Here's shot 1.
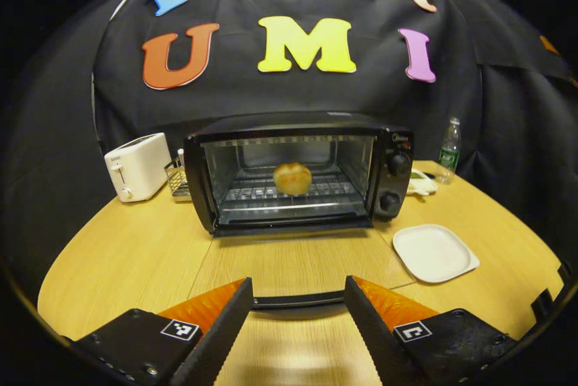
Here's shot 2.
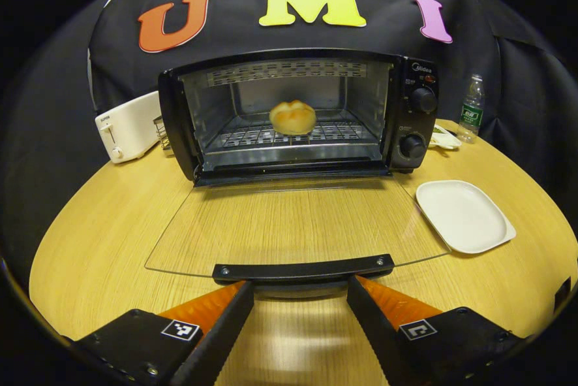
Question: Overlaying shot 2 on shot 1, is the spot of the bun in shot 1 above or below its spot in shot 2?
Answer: below

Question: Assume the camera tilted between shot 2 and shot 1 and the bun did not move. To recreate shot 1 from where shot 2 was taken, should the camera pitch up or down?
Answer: up

